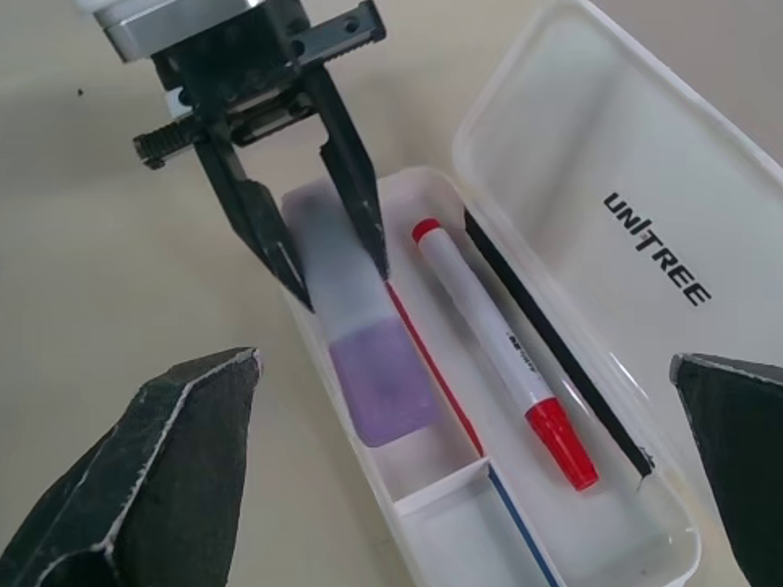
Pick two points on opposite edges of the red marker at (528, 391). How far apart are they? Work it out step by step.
Real span ≈ 12.4 cm
Endpoints: (419, 222), (590, 486)
Span in the image = √((590 - 419)² + (486 - 222)²) = 315 px
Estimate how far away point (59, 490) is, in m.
0.063
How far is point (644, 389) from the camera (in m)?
0.222
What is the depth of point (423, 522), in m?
0.211
